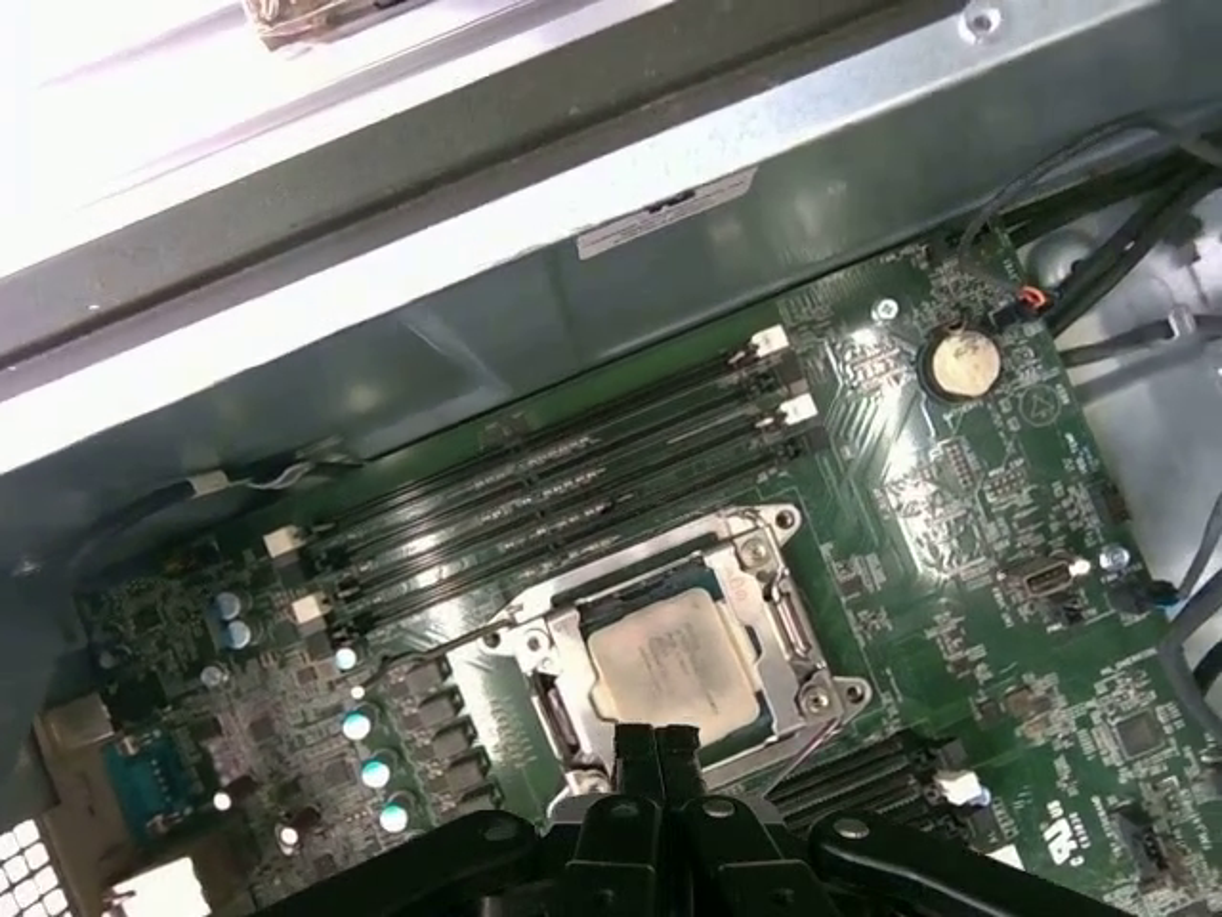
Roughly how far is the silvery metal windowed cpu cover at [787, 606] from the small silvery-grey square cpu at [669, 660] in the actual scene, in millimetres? Looks like 38 millimetres.
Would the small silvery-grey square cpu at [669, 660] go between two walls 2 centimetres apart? No.
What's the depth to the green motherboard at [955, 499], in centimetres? Maybe 22.6 centimetres.
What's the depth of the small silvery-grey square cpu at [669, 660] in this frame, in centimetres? Estimated at 21.7 centimetres.
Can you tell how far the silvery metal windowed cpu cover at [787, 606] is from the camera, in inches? Approximately 8.6 inches.
